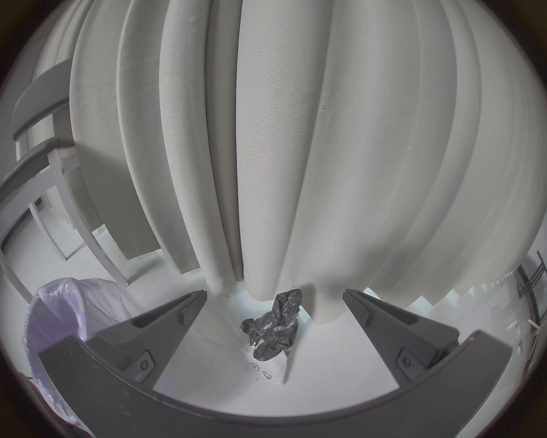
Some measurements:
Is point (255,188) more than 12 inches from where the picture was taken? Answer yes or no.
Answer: no
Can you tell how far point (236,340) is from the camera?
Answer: 10.7 inches
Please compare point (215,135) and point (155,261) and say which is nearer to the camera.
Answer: point (215,135)
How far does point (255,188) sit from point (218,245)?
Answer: 4.8 inches
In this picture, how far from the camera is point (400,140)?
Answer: 3.9 inches
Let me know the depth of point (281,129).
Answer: 5.0 inches
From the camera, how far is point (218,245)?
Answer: 9.2 inches
